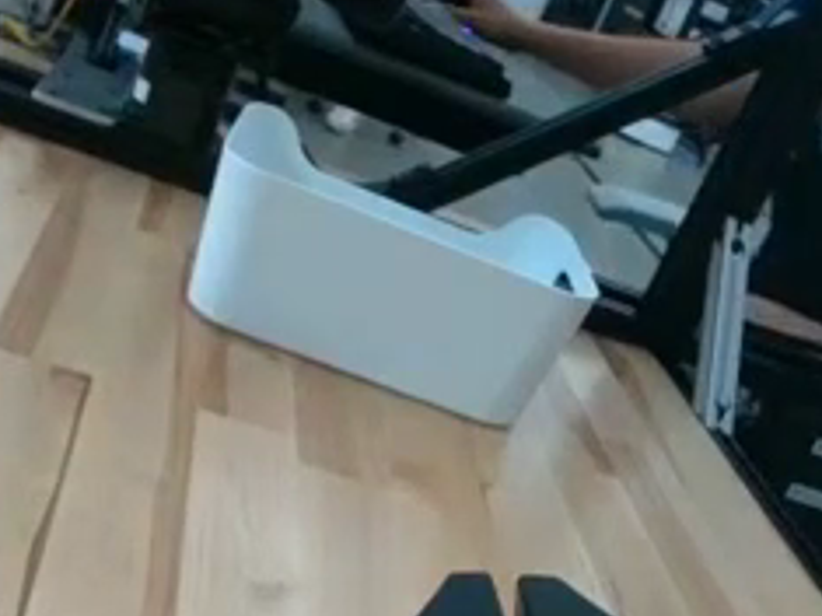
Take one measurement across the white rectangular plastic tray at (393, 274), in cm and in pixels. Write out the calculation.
True size ~ 18.2 cm
Edges: (210, 202), (564, 344)
Size in the image = sqrt((564 - 210)**2 + (344 - 202)**2) = 381 px
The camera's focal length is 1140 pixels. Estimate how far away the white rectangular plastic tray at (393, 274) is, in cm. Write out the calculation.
Depth = focal length * true size / size in the image = 1140 * 18.2 / 381 = 54.5 cm
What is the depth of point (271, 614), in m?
0.377
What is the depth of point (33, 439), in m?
0.409
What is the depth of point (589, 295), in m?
0.561
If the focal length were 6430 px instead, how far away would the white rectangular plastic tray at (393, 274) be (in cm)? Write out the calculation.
Depth = focal length * true size / size in the image = 6430 * 18.2 / 381 = 307.2 cm
